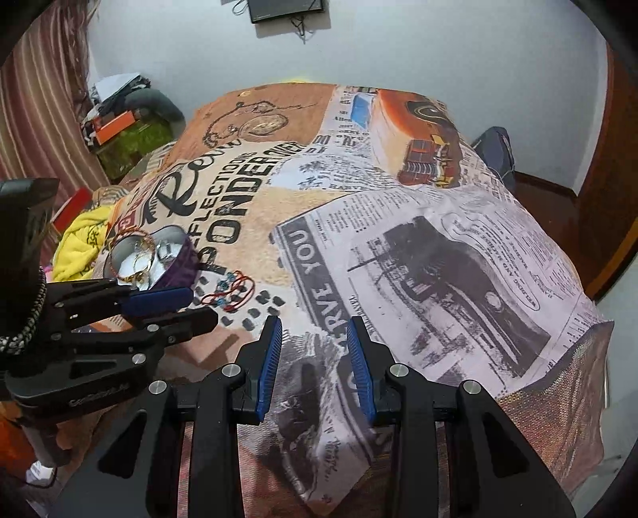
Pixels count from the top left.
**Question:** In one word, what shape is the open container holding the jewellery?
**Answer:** Heart

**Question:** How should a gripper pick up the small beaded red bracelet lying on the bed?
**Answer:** Gently, pinching its beaded band

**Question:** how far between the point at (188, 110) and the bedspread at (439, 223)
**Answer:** 1818 millimetres

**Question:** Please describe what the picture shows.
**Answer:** Black gripper jaws with blue pads reach over a bed covered with a newspaper-print bedspread, on which jewellery and a yellow cloth can be seen.

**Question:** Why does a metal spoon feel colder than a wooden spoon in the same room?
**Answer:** Metal conducts heat away from the hand faster than wood does.

